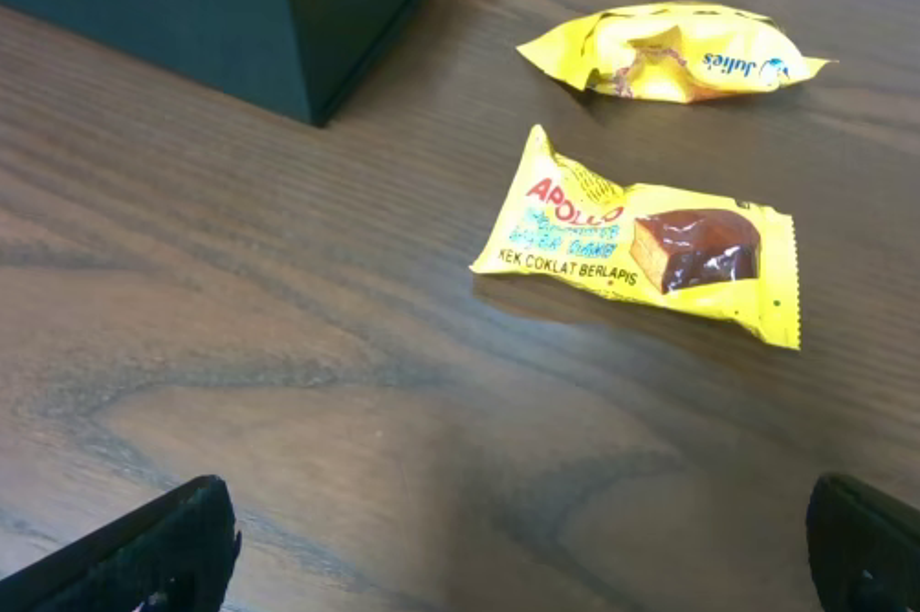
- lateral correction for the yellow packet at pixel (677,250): Right.
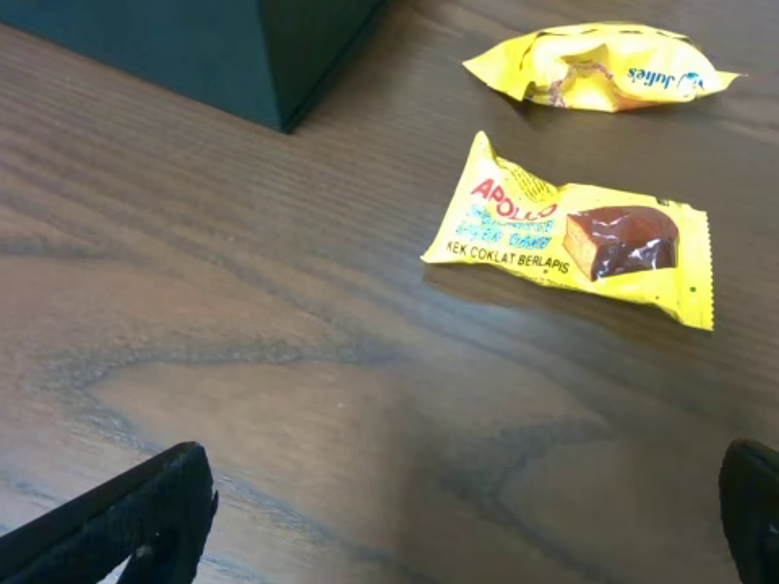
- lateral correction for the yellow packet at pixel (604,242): Right.
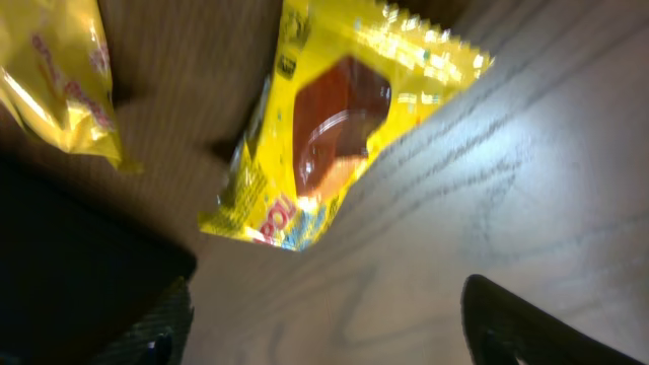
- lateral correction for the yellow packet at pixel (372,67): Right.
